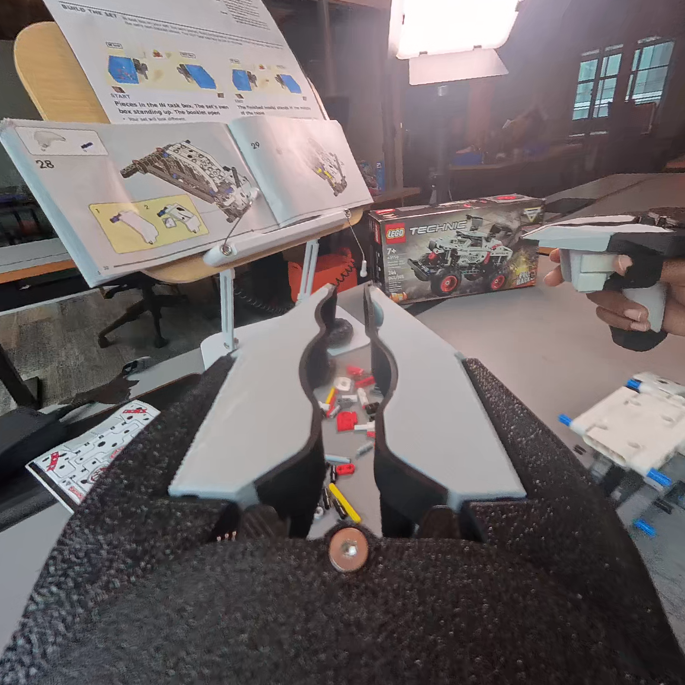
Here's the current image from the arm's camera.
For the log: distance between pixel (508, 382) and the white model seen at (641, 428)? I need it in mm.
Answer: Best guess: 183 mm.
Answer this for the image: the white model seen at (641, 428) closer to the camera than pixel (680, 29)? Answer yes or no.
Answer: Yes
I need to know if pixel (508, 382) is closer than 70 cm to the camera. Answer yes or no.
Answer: Yes
